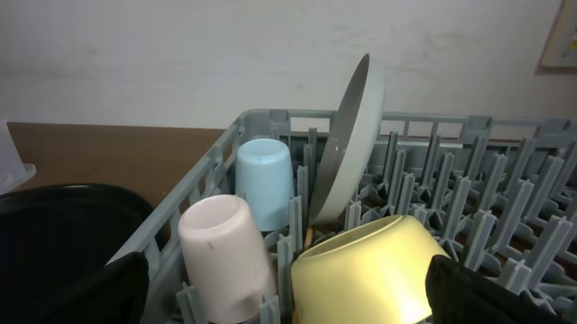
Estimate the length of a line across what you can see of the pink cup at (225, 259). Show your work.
Physical span ≈ 6.2 cm
Edge pixels: (187, 272), (264, 246)
Span in pixels = √((264 − 187)² + (272 − 246)²) = 81 px
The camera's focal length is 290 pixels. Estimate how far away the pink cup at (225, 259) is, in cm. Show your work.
Depth = focal length × physical span / span in pixels = 290 × 6.2 / 81 = 22.2 cm
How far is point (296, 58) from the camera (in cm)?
56.2
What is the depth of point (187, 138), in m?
0.622
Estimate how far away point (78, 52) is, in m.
0.631
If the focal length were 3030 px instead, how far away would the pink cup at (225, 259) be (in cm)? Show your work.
Depth = focal length × physical span / span in pixels = 3030 × 6.2 / 81 = 231.9 cm
